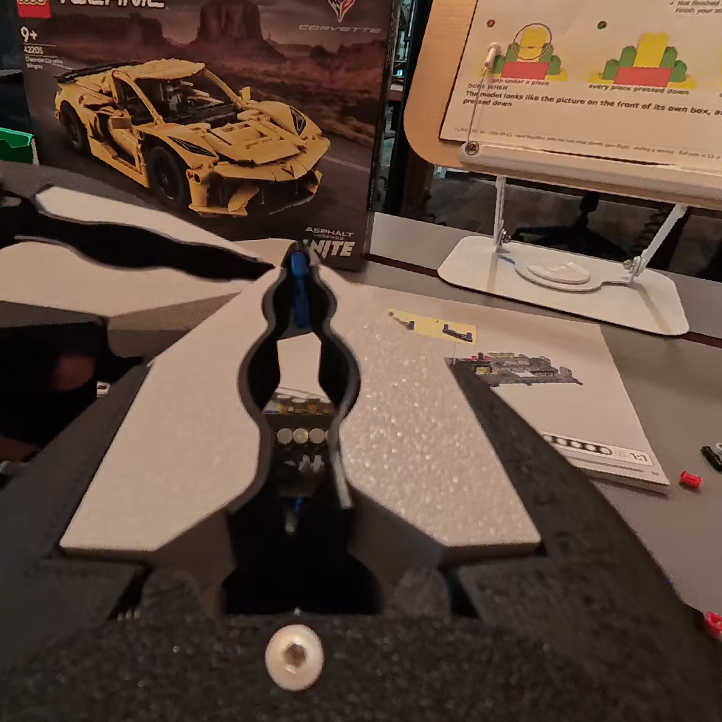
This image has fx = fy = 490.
**Is it the case that the spot at 707,273 lies farther from the camera than the spot at 444,37?
A. No B. Yes**
B. Yes

**Taking 300 millimeters as the threshold, is the spot at 223,260 beyond it from the camera?
A. No B. Yes**
A. No

**Determine the additional camera distance of the spot at 406,296 over the spot at 23,407.
A. 328 millimeters B. 683 millimeters**
A. 328 millimeters

